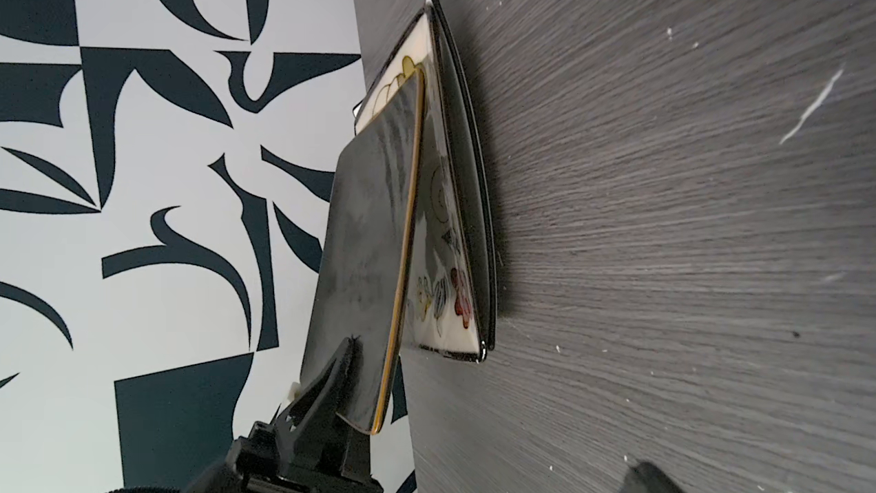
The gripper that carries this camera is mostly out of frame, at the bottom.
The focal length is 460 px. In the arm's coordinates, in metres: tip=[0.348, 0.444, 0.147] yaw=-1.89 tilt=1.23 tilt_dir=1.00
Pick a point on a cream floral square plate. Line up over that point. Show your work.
Cream floral square plate: pixel (441, 261)
Spot straight below the gripper: (822, 365)
Error right in the picture ≈ -0.219 m
Error up in the picture ≈ -0.032 m (measured in the arm's xy plane; from this camera angle, the point appears above the landing spot)
Picture right, in the arm's axes = (cos(yaw), sin(yaw)) = (cos(-1.89), sin(-1.89)) = (-0.314, -0.949)
Picture up, in the arm's axes = (-sin(yaw), cos(yaw)) = (0.949, -0.314)
Move = error right × picture right + error up × picture up = -0.219 × (-0.314, -0.949) + (-0.032) × (0.949, -0.314) = (0.038, 0.218) m
Target = tip + move = (0.348, 0.444) + (0.038, 0.218) = (0.386, 0.662) m
Length of the move = √(0.038² + 0.218²) = 0.221 m
Already lined up (within 0.02 m)? 0.221 ≥ 0.02, so no
